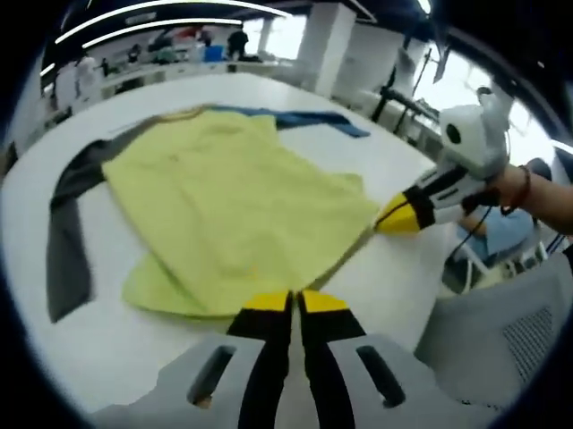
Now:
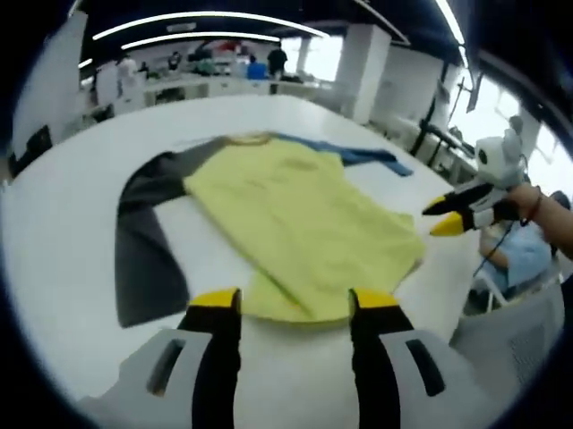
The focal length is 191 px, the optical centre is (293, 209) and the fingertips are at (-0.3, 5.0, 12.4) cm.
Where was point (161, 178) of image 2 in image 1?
[87, 167]
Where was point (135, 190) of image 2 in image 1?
[65, 185]
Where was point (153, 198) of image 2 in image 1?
[76, 190]
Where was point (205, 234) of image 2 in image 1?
[111, 219]
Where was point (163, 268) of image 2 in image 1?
[75, 261]
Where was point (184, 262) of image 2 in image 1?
[93, 253]
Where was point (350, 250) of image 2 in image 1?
[273, 222]
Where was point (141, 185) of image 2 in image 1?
[69, 178]
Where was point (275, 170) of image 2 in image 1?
[197, 140]
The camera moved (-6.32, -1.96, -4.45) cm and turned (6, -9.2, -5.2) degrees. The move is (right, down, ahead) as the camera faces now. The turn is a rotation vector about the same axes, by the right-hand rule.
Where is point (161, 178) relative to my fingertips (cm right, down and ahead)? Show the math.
Same point in image 1: (87, 167)
Lens distortion: too large to triangulate
Estimated depth ≈ 23.3 cm
Right of the camera ≈ -19.8 cm
Down from the camera ≈ -4.7 cm
From the fingertips = (right, down, depth) - fingertips = (-19.8, -4.7, 23.3) - (-0.3, 5.0, 12.4) = (-19.5, -9.7, 10.9) cm
Between the fingers? no
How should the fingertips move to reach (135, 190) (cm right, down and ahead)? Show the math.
Same point in image 1: (65, 185)
Lens distortion: too large to triangulate
Estimated depth ≈ 20.0 cm
Right of the camera ≈ -22.4 cm
Down from the camera ≈ -2.7 cm
From the fingertips = (right, down, depth) - fingertips = (-22.4, -2.7, 20.0) - (-0.3, 5.0, 12.4) = (-22.1, -7.7, 7.6) cm
Between the fingers? no
